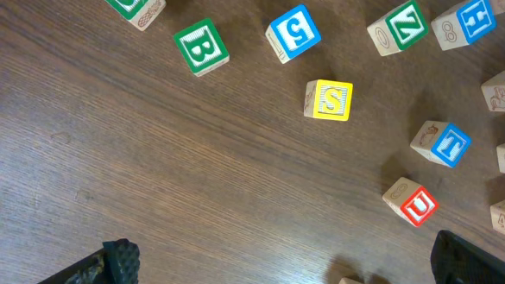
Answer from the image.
1. Which way should the gripper move sideways to get away from the cube at (400, 28), left or right?
left
2. State whether the block at (292, 34) appears to the left or right of the gripper in the photo.
right
